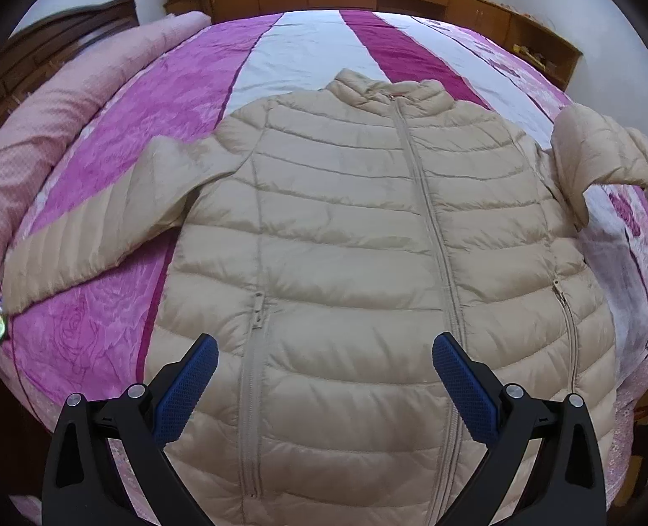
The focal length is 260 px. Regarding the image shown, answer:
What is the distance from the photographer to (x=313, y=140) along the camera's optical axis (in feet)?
0.866

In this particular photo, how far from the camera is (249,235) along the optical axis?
0.198m

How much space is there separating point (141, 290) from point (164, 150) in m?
0.159

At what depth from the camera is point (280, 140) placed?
262mm

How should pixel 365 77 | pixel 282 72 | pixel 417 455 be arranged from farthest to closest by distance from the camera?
1. pixel 282 72
2. pixel 365 77
3. pixel 417 455

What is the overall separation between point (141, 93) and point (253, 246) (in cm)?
65.5

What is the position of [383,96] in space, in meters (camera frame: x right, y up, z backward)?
(0.084, 0.236, -0.305)

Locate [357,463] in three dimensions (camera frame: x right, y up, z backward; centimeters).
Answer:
(2.1, -12.4, -12.4)

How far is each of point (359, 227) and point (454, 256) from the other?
7.9 cm

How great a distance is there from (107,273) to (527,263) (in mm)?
408

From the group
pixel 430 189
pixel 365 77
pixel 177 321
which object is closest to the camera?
pixel 177 321

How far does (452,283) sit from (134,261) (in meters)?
0.284

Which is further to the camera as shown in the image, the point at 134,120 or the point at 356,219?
the point at 134,120

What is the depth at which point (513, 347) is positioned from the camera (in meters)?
0.139

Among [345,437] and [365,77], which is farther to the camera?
[365,77]

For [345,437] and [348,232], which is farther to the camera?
[348,232]

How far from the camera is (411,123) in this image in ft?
0.926

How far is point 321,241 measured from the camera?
19.4 centimetres

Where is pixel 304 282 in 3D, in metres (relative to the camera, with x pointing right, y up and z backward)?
(-0.013, -0.013, -0.177)

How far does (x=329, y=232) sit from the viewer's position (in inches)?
7.78

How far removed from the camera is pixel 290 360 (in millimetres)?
152

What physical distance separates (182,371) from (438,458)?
0.518ft

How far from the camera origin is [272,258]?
188 millimetres
